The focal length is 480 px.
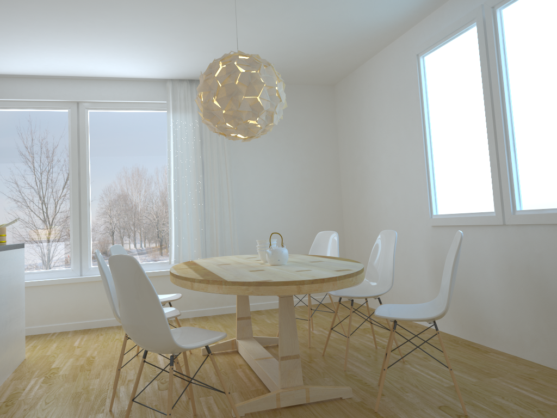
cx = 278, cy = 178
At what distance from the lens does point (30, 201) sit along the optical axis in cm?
515

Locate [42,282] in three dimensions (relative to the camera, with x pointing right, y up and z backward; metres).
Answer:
(-2.43, -1.07, -4.97)

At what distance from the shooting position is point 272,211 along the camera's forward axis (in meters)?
5.77

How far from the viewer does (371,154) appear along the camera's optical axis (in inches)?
206

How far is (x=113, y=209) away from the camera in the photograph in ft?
17.6

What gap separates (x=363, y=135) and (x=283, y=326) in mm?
3184

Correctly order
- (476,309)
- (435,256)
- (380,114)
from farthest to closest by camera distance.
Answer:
(380,114) → (435,256) → (476,309)

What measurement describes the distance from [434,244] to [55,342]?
3.61 metres

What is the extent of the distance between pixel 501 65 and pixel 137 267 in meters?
2.72

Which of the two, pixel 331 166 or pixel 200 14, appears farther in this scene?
pixel 331 166

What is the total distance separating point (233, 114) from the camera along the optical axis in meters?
3.17

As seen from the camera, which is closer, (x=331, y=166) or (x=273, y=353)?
(x=273, y=353)

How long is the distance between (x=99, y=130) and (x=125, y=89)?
1.80 ft

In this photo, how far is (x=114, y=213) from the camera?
537 centimetres

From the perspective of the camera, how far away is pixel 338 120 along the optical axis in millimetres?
6090

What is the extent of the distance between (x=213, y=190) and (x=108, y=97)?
1564 mm

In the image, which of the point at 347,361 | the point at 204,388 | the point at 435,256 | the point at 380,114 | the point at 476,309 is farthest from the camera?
the point at 380,114

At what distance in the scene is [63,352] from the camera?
412cm

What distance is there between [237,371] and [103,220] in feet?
9.02

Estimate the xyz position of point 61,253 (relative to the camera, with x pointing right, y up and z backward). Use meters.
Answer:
(-2.33, -0.80, -5.18)

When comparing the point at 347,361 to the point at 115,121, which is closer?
the point at 347,361

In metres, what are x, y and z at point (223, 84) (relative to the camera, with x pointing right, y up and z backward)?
(-0.36, 0.62, -3.16)

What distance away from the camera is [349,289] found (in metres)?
3.65
